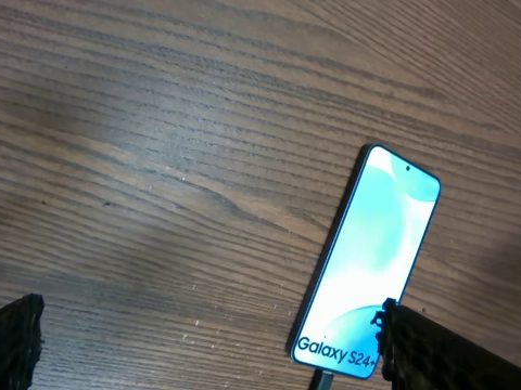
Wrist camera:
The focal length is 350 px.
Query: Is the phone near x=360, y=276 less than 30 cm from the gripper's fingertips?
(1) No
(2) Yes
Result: (2) Yes
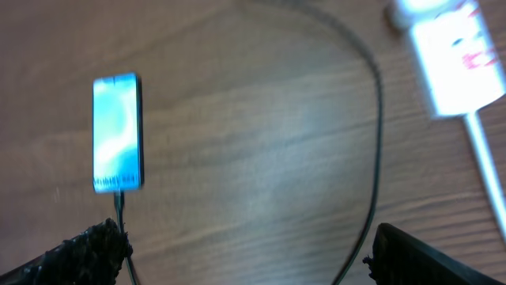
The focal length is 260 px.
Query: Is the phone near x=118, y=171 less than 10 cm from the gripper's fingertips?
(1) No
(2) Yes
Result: (1) No
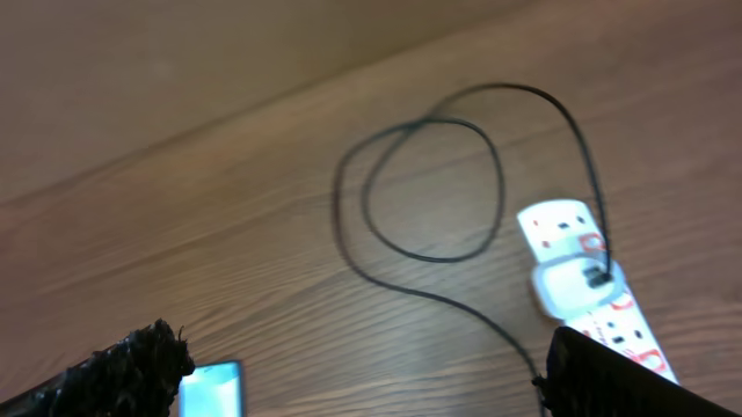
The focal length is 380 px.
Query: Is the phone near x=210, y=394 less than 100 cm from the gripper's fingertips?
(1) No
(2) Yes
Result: (2) Yes
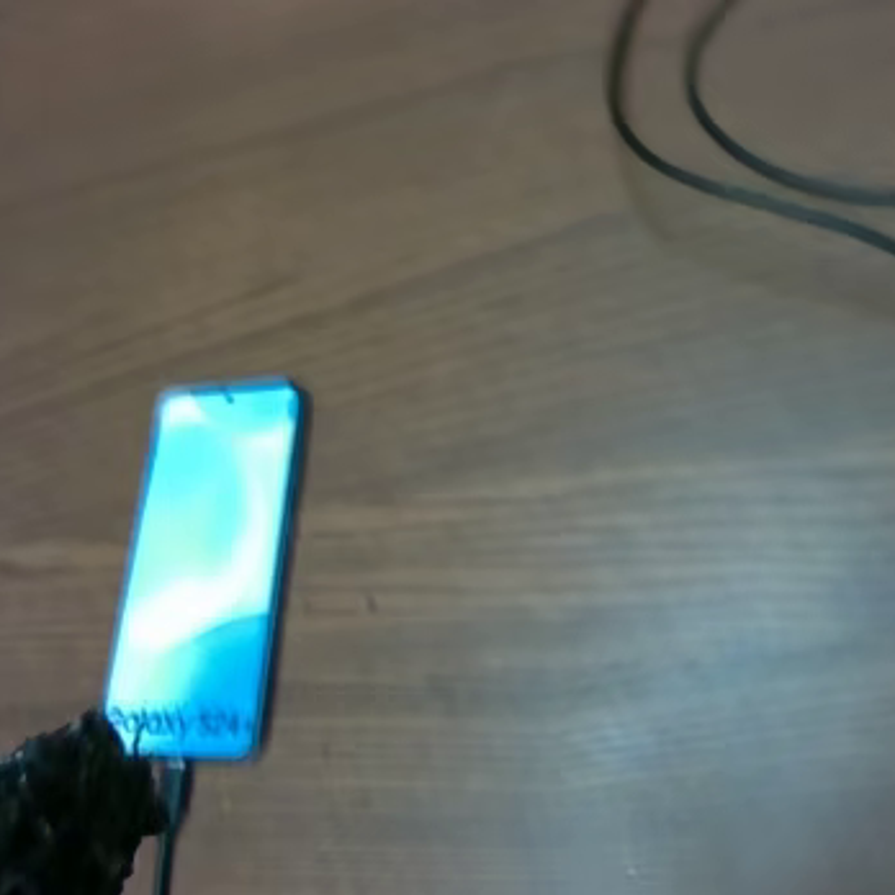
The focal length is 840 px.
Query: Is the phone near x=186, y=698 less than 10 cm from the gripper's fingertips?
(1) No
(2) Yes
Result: (1) No
